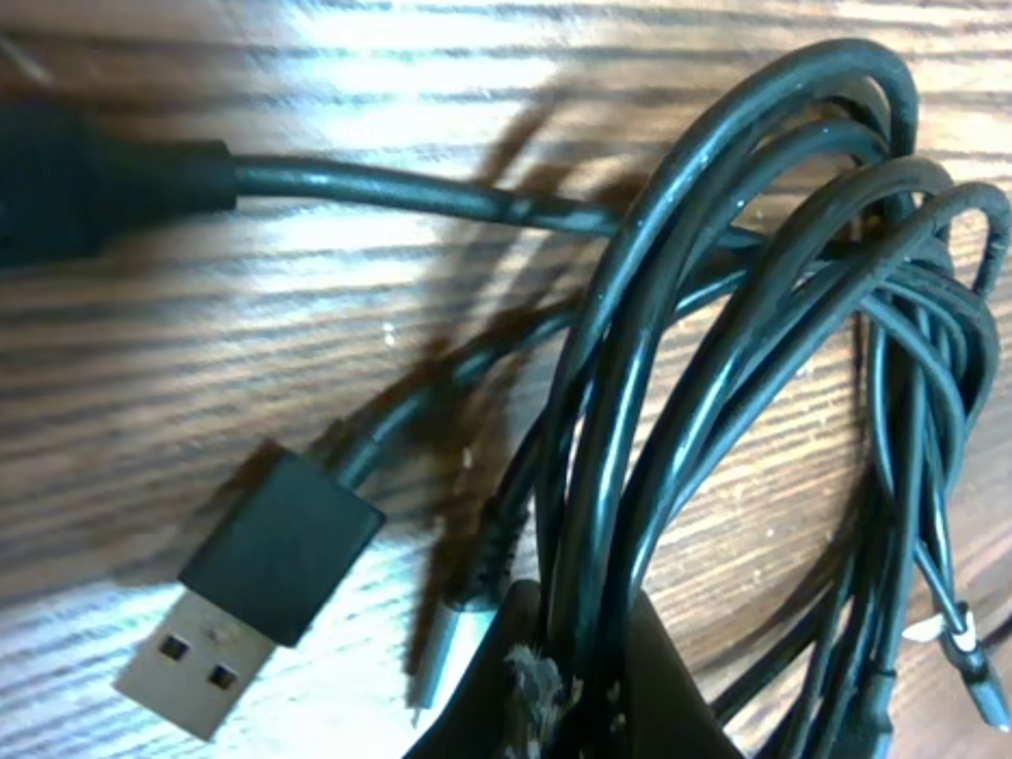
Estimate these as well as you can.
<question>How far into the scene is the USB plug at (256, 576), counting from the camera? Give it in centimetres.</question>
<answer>That's 8 cm.</answer>
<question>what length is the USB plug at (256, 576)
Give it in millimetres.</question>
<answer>I'd say 33 mm.</answer>
